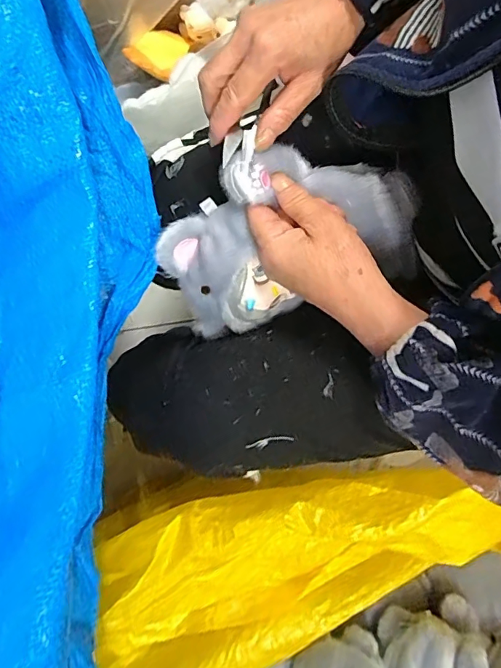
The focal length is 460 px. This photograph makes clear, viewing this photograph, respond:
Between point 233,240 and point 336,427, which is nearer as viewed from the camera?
point 233,240

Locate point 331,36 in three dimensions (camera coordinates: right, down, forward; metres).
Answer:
(0.052, -0.191, 0.251)

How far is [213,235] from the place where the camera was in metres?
0.32

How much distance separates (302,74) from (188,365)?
22.9 cm

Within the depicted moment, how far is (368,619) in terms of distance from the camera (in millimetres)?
680

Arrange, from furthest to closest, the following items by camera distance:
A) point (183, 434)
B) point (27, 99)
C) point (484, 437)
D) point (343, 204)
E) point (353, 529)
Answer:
point (353, 529)
point (183, 434)
point (343, 204)
point (484, 437)
point (27, 99)

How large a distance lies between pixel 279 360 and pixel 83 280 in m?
0.15

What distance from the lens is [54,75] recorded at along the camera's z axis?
231mm

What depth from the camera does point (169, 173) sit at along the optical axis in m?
0.37

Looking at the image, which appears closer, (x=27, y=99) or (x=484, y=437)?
(x=27, y=99)

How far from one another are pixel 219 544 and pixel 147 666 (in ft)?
0.72

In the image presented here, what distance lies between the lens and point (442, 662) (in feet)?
2.11

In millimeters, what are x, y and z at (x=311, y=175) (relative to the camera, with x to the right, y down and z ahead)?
(45, -119, 312)

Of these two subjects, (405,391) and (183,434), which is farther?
(183,434)

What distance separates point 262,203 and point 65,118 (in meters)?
0.13

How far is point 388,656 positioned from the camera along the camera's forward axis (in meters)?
0.65

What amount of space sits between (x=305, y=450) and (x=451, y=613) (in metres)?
0.47

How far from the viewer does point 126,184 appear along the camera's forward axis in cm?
32.4

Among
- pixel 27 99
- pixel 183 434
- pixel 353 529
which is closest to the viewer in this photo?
pixel 27 99

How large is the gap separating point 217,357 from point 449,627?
0.53 m

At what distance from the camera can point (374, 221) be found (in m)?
0.32

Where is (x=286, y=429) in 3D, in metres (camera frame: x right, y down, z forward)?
(0.028, 0.058, 0.344)

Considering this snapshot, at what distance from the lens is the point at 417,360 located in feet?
0.85
